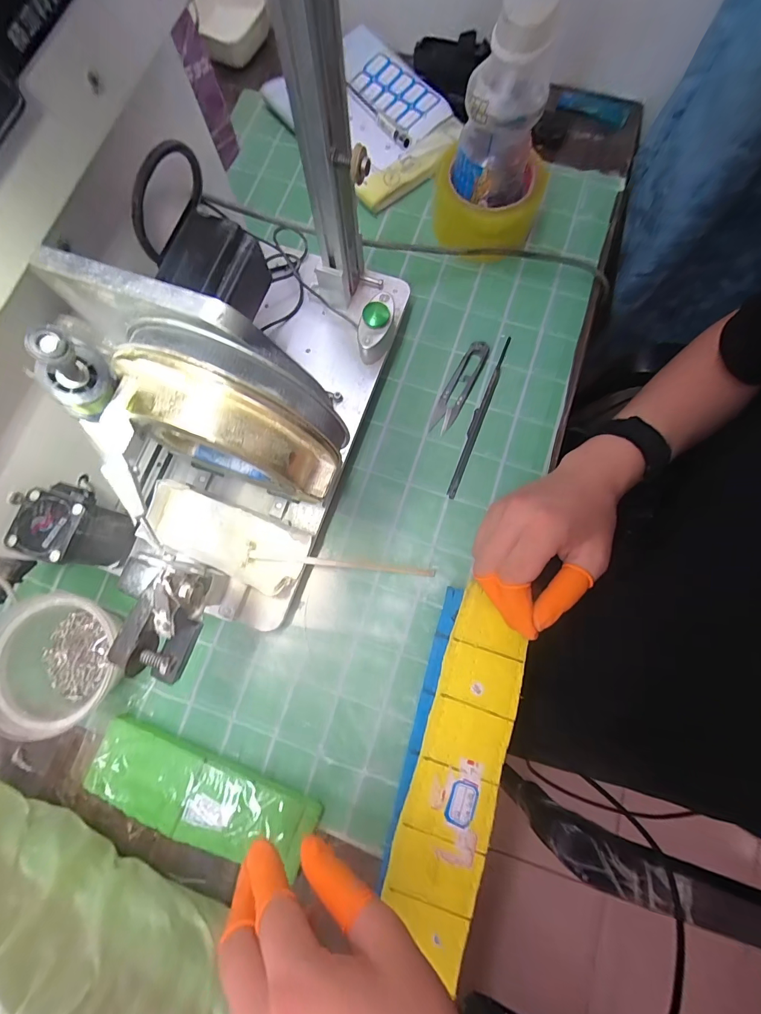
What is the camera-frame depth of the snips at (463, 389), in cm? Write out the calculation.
Edges: (482, 341), (432, 430)
Physical size across the line of sight: about 9.7 cm
Size in pixels = sqrt((482 - 432)^2 + (430 - 341)^2) = 102 px
Focal length: about 390 px
Distance = focal length * physical size / size in pixels = 390 * 9.7 / 102 = 37.1 cm
